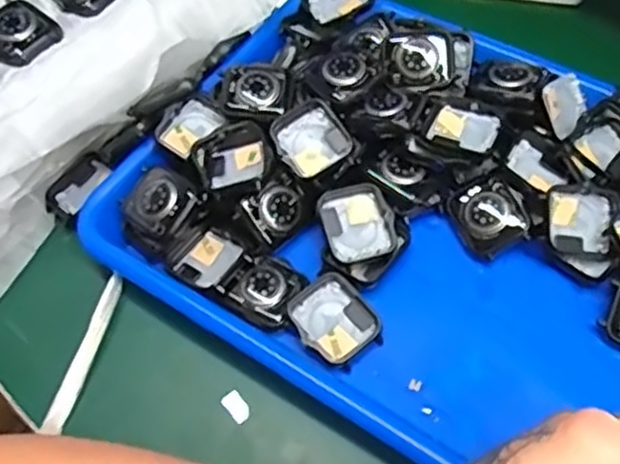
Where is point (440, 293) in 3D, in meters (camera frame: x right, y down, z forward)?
(0.071, 0.033, 0.379)

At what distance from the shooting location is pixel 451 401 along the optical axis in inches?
13.60

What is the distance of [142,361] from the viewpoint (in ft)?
1.230

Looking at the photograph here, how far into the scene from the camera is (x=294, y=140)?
1.310 ft

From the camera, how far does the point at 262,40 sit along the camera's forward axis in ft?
1.495

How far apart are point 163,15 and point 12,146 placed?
4.46 inches

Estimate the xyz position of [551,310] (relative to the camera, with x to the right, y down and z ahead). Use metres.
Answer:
(0.126, 0.041, 0.364)

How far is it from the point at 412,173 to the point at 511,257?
0.232 feet

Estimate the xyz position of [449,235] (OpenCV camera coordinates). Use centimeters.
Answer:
(7.8, 0.2, 39.3)

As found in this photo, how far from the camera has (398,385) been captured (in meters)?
0.351

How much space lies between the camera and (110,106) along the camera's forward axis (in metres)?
0.399

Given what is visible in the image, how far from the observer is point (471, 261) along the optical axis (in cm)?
38.3

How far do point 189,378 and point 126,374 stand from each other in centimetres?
3.4

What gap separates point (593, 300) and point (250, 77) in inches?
8.98

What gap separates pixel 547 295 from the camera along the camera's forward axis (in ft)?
1.207

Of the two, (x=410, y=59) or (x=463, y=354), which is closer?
(x=463, y=354)

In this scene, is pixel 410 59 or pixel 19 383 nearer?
pixel 19 383

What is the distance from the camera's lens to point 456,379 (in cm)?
35.2

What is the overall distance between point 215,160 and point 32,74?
0.358 ft

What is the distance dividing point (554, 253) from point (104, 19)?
285 millimetres
